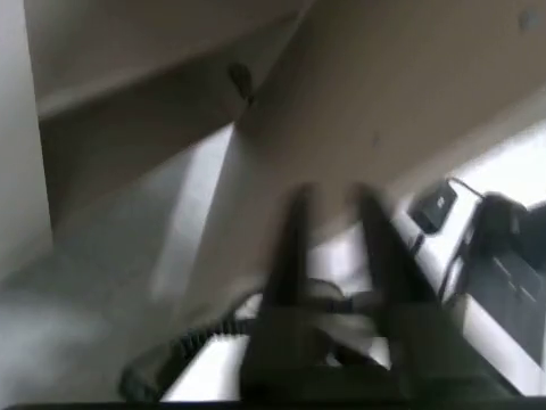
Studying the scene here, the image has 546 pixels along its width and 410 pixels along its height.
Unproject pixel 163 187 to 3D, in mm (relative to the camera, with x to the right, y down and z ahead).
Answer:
(-216, -35, 759)

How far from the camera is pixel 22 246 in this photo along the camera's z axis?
51.8 cm

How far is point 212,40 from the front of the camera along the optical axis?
435 millimetres

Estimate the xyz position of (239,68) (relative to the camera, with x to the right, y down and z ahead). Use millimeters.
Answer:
(-56, -234, 645)

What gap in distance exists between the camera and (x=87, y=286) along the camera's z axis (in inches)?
25.00

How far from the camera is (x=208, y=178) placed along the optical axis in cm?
82.2

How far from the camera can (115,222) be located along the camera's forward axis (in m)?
0.69

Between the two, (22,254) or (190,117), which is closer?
(22,254)

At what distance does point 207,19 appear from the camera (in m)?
0.44

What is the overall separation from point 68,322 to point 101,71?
0.42 metres

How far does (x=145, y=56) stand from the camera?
387mm

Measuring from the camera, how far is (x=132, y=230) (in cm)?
70.1

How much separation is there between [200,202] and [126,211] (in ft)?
0.48

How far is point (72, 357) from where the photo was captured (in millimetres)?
592

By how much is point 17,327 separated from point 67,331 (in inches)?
2.53

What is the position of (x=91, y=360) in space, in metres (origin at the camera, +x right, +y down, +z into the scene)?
(-0.283, 0.244, 0.603)

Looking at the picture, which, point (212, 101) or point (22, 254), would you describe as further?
point (212, 101)

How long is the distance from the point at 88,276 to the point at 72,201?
0.14m

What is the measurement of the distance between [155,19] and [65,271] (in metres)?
0.43

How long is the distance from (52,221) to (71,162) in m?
0.09
